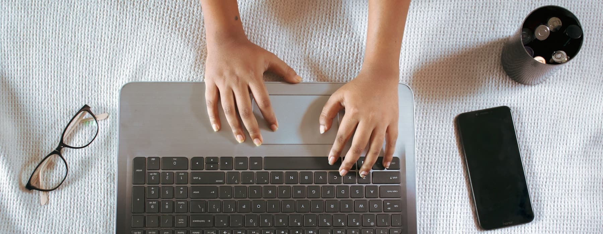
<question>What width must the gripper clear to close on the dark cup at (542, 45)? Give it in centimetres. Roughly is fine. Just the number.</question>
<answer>7</answer>
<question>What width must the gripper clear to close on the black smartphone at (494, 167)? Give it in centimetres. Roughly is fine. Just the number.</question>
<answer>7</answer>
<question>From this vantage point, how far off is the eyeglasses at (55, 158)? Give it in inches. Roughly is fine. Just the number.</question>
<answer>22</answer>
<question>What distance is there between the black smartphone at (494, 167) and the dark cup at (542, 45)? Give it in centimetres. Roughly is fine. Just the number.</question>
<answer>17</answer>
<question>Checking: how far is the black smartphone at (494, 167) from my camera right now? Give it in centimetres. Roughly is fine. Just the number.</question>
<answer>55</answer>
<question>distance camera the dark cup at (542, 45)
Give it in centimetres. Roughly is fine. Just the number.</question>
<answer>54</answer>
